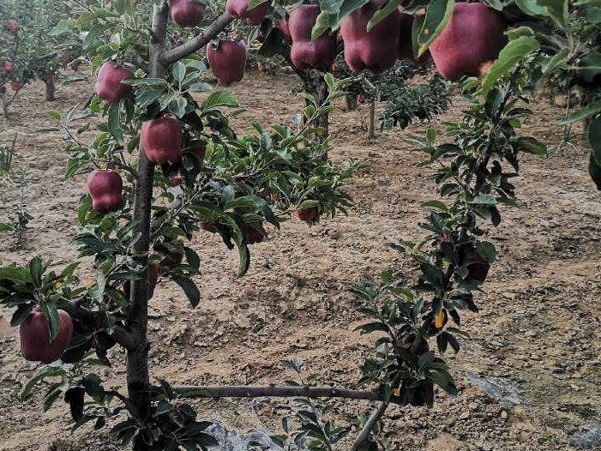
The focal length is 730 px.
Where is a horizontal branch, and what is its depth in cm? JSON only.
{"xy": [277, 393], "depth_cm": 146.1}
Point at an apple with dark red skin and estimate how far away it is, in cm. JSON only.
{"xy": [468, 41], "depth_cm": 79.4}
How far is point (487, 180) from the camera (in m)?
1.690
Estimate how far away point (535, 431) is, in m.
2.200
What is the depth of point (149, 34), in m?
1.309
